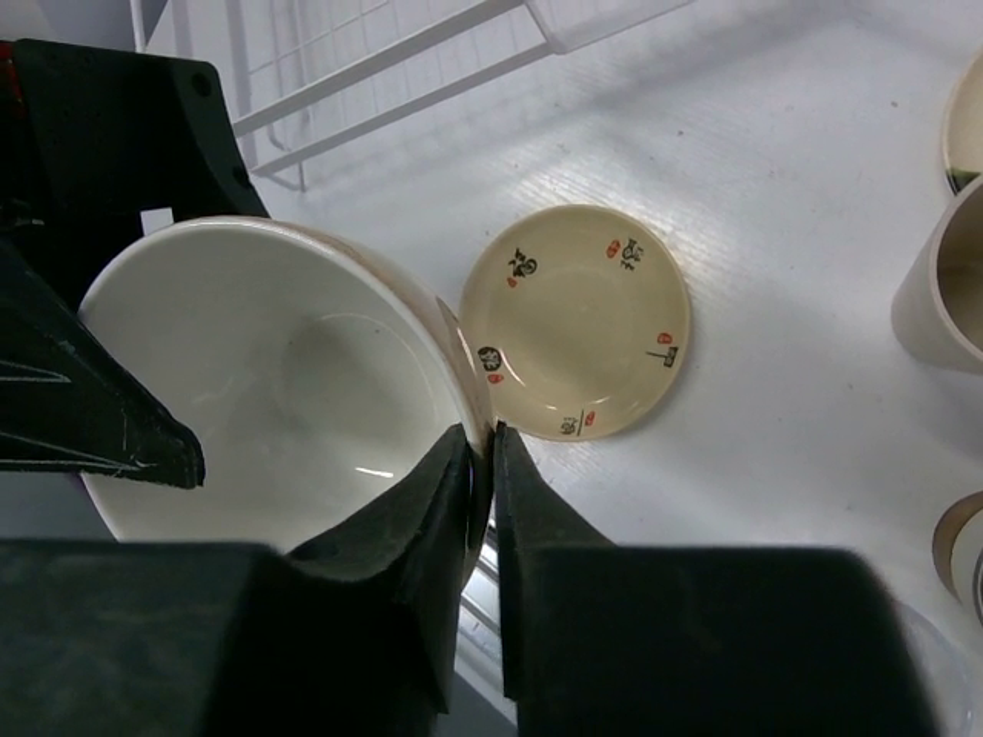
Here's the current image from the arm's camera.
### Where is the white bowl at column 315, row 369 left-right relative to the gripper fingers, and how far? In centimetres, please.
left by 5.7

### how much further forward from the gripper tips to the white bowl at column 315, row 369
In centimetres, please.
4.4

